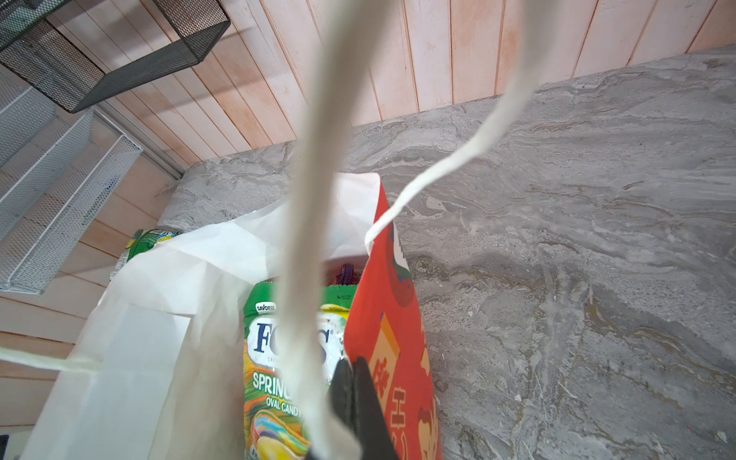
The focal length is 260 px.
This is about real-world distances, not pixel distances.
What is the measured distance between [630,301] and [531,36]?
1.208 ft

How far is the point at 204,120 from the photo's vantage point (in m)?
0.626

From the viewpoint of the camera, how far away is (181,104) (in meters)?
0.600

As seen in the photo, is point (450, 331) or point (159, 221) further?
point (159, 221)

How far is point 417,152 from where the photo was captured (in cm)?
47.1

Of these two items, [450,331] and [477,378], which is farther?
[450,331]

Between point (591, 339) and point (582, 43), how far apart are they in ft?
1.346

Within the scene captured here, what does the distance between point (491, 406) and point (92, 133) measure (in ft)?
2.909

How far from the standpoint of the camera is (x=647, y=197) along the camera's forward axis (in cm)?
30.9

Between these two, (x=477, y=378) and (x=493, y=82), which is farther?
(x=493, y=82)

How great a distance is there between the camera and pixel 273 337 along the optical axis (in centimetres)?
19.6

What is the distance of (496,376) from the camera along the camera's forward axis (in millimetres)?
277

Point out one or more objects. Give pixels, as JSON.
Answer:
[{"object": "white cord handle", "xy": [314, 199]}]

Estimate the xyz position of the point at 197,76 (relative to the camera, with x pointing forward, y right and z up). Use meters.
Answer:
(0.537, -0.318, 0.293)

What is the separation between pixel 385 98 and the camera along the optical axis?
1.689ft

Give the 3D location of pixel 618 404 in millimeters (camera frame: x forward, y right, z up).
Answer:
(238, 248, -155)

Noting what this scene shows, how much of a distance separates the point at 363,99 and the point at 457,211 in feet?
0.949

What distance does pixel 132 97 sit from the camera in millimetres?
602
